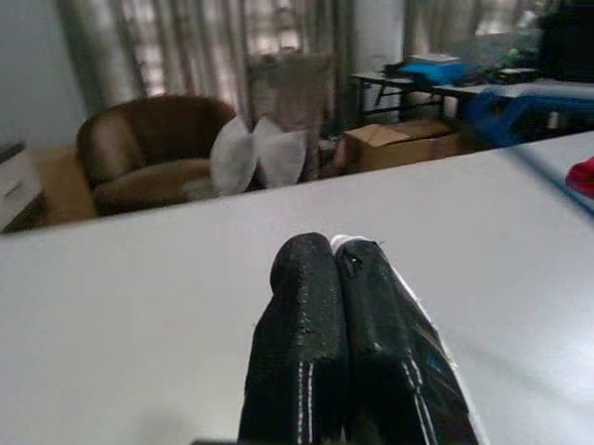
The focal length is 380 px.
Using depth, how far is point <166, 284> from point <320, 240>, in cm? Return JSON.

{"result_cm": 32.1}

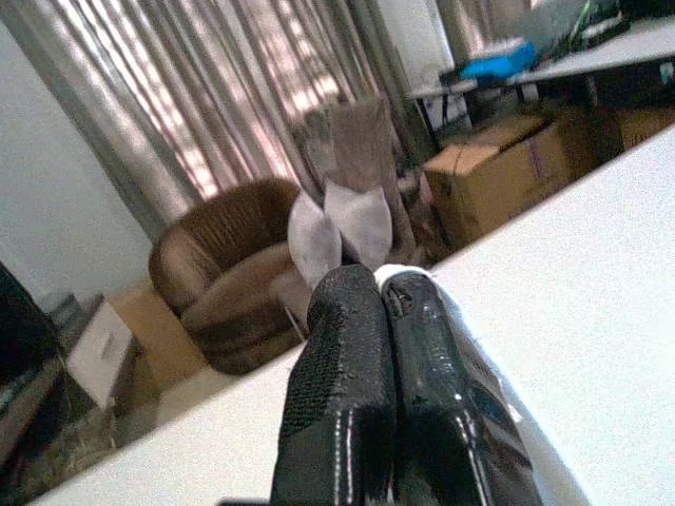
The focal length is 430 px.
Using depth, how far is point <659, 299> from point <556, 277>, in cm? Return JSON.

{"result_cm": 10.4}

